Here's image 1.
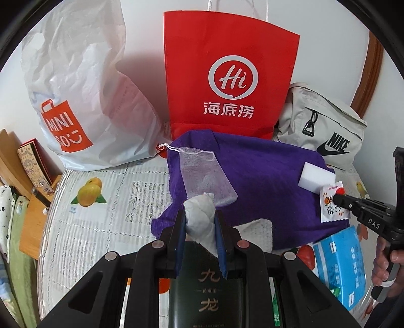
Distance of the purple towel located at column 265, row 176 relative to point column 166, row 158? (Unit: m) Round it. 0.20
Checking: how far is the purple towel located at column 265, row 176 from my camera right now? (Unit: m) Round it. 0.29
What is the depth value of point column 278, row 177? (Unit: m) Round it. 0.29
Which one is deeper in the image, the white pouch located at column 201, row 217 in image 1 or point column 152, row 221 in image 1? point column 152, row 221 in image 1
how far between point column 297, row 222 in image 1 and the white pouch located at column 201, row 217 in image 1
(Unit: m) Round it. 0.22
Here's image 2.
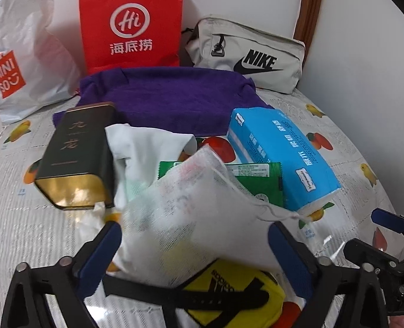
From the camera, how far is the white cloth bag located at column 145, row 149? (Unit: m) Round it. 0.17
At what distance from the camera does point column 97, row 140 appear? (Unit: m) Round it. 0.16
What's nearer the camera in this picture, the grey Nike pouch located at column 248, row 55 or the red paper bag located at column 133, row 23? red paper bag
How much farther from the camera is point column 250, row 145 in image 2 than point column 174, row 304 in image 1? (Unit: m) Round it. 0.10
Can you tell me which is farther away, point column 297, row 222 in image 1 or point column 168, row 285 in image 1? point column 297, row 222 in image 1
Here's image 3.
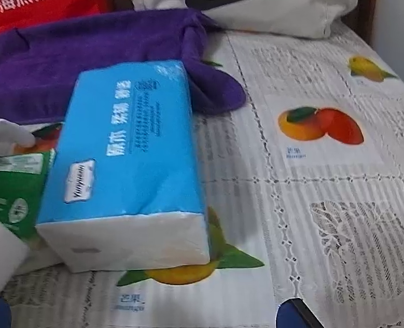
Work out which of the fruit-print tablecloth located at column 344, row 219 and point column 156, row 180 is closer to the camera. point column 156, row 180
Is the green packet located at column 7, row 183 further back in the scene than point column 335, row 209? No.
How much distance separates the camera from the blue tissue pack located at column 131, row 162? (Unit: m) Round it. 0.17
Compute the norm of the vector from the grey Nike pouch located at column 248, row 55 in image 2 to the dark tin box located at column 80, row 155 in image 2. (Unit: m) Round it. 0.42
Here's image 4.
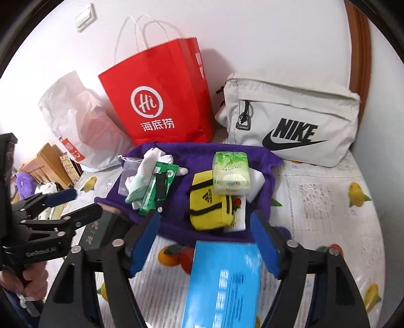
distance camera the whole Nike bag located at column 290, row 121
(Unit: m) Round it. 0.26
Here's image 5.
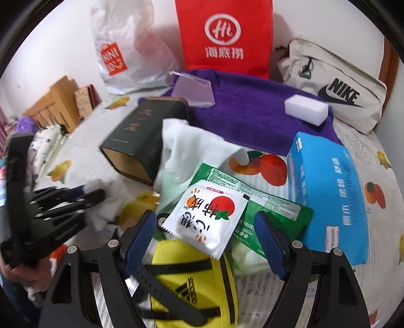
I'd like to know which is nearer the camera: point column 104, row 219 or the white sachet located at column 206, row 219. white sachet located at column 206, row 219
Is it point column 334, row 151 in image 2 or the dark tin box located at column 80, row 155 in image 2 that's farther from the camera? point column 334, row 151 in image 2
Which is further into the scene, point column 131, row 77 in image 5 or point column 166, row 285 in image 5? point column 131, row 77 in image 5
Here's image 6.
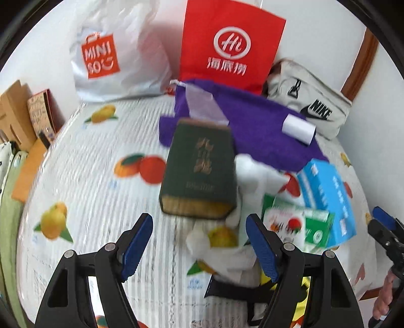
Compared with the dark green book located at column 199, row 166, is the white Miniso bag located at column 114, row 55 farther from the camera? Yes.
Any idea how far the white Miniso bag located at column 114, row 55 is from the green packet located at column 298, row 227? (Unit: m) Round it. 0.41
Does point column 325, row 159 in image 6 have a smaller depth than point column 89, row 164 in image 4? Yes.
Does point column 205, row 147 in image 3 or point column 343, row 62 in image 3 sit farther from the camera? point column 343, row 62 in image 3
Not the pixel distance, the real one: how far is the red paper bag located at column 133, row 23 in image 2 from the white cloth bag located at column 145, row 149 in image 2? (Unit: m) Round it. 0.32
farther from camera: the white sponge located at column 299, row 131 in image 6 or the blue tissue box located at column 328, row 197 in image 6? white sponge
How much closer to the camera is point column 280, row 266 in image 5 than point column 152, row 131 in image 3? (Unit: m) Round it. 0.12
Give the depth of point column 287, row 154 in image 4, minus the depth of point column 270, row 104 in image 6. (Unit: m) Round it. -0.06
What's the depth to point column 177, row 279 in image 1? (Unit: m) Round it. 0.13
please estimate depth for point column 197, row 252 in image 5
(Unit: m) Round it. 0.12
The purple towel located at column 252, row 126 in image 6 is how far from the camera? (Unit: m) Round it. 0.32
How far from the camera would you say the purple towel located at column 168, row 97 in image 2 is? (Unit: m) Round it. 0.33
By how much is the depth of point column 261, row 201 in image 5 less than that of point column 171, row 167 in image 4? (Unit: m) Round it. 0.20
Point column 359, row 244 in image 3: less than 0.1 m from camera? No.
